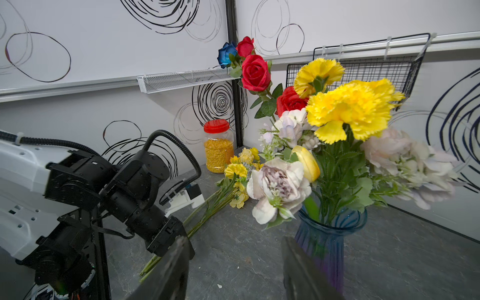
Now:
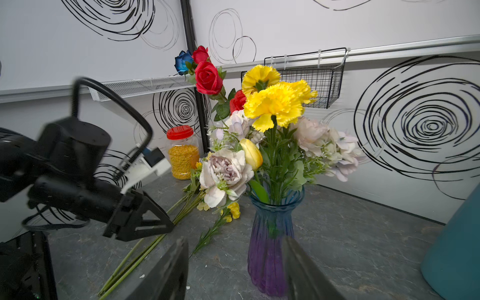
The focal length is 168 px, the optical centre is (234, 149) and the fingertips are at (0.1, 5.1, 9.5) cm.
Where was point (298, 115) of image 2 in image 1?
[383, 126]
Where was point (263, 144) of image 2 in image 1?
[316, 151]
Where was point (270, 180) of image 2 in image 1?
[323, 195]
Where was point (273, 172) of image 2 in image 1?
[329, 187]
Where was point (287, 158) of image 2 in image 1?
[349, 173]
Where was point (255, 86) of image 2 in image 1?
[312, 83]
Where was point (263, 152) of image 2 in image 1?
[318, 162]
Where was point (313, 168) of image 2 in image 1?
[382, 188]
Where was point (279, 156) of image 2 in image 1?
[338, 169]
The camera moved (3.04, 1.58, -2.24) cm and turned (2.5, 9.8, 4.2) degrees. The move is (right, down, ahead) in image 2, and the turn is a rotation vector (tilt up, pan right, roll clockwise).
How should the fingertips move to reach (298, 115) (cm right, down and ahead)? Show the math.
In image 1: (383, 126)
Lens distortion: small
With the camera's turn undone = (383, 126) rotated by (-2.5, -9.8, -4.2) degrees = (336, 127)
Parallax in x = 336 − 298 = 38 px
Pixels from centre = 336 − 234 = 102 px
Depth = (focal length × move right − pixels from centre × move ahead) ÷ parallax = (168 × 3.04 − 102 × (-2.24)) ÷ 38 = (510.72 − (-228.48)) ÷ 38 = 739.2 ÷ 38 = 19.5 cm
Right of the camera ≈ 7.4 cm
Down from the camera ≈ -3.7 cm
Offset = (right, down, depth) − fingertips = (7.4, -3.7, 19.5) − (0.1, 5.1, 9.5) = (7.3, -8.8, 10.0) cm
Is that point where the fingertips would close? no
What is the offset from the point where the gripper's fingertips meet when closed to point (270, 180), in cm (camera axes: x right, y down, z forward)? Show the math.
In image 1: (323, 195)
Lens distortion: small
With the camera's turn undone = (323, 195) rotated by (-2.5, -9.8, -4.2) degrees = (293, 194)
Parallax in x = 293 − 270 = 23 px
Pixels from centre = 293 − 234 = 59 px
Depth = (focal length × move right − pixels from centre × move ahead) ÷ parallax = (168 × 3.04 − 59 × (-2.24)) ÷ 23 = (510.72 − (-132.16)) ÷ 23 = 642.88 ÷ 23 = 28.0 cm
Right of the camera ≈ 5.9 cm
Down from the camera ≈ 4.9 cm
Offset = (right, down, depth) − fingertips = (5.9, 4.9, 28.0) − (0.1, 5.1, 9.5) = (5.8, -0.2, 18.5) cm
Is that point where the fingertips would close? no
